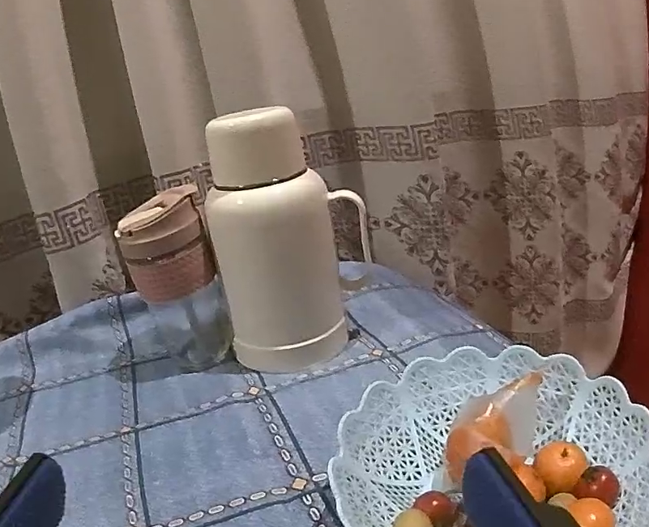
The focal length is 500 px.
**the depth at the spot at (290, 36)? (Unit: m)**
0.639

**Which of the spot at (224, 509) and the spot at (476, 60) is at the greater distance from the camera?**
spot at (476, 60)

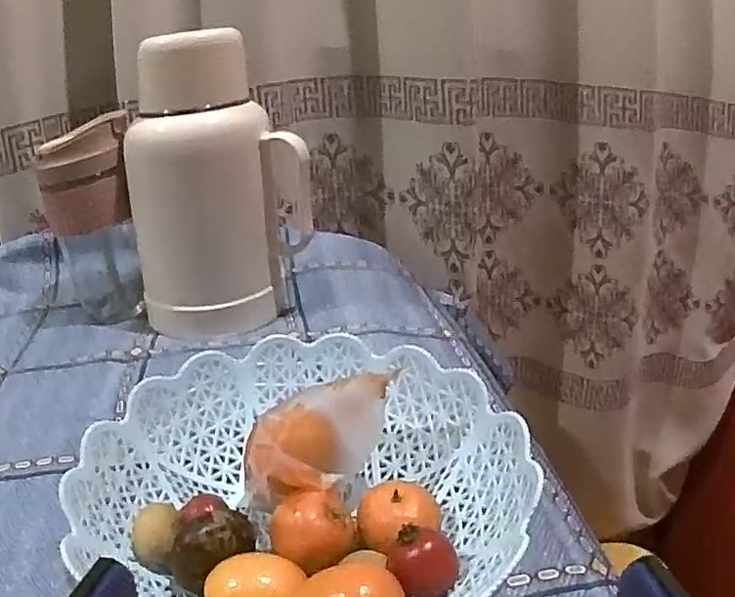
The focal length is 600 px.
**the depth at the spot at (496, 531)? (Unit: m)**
0.242

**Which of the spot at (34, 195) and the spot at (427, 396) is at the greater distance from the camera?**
spot at (34, 195)

